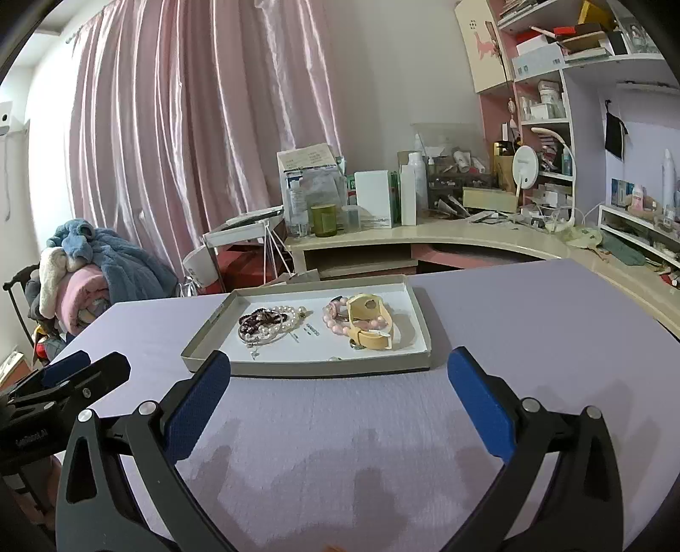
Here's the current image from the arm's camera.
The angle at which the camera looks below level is 23°.
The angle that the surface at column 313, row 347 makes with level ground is 1°.
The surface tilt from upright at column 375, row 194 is 1°.
